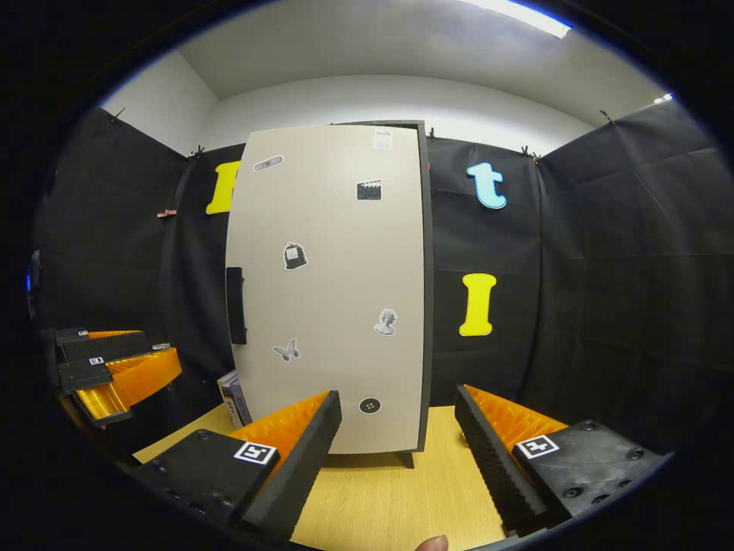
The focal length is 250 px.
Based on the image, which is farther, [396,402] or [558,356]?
[558,356]

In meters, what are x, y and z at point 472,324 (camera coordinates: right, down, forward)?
(0.484, 0.260, 1.037)

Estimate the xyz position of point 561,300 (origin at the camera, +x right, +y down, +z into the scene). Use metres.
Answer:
(0.873, 0.124, 0.845)

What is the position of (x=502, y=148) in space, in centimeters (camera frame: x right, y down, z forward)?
(72.8, -81.4, 103.2)

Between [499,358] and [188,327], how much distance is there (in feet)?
4.917

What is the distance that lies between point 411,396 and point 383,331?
16.9 centimetres

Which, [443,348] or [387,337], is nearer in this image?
[387,337]

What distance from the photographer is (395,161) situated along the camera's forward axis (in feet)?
1.430

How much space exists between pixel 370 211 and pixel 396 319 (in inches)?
8.94

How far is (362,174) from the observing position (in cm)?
43.1

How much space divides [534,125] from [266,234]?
1799mm

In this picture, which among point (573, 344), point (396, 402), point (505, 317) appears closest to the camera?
point (396, 402)

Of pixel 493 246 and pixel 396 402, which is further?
pixel 493 246

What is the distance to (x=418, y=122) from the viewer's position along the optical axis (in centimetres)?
44.4

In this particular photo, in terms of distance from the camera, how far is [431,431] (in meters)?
0.667

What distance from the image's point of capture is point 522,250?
1009 millimetres

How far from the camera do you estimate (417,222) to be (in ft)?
1.433

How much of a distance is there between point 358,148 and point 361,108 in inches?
42.15

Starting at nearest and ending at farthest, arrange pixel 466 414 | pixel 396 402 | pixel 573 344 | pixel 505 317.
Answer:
pixel 466 414
pixel 396 402
pixel 573 344
pixel 505 317

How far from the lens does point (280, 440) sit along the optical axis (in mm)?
82

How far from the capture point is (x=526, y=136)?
1.058 meters

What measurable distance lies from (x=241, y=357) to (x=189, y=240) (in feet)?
2.797

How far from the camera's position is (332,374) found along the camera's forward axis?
1.390 ft
